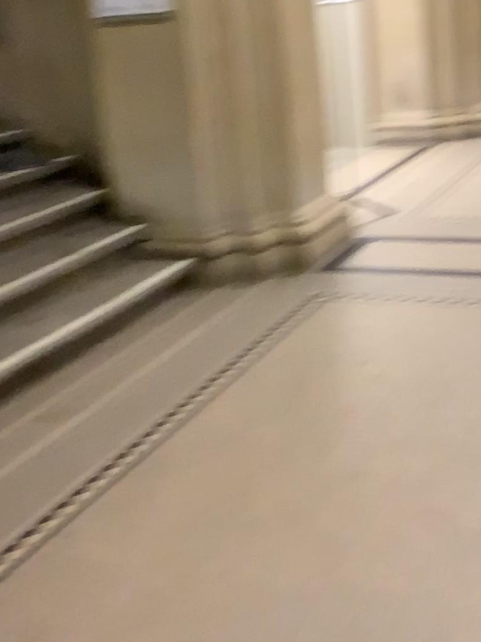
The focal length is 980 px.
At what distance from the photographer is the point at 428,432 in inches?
128

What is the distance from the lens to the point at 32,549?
287 centimetres

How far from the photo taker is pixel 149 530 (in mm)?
2885

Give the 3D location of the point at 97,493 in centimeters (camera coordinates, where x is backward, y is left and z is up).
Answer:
(-314, 43, -52)

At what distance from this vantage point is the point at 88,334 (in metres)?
4.40

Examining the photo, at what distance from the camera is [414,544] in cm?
265

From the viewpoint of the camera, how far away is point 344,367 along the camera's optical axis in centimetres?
386

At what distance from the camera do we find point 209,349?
4197mm

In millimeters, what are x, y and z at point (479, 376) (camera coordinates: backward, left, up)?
(-3636, -885, -208)

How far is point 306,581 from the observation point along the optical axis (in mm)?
2554

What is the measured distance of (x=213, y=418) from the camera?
3552mm
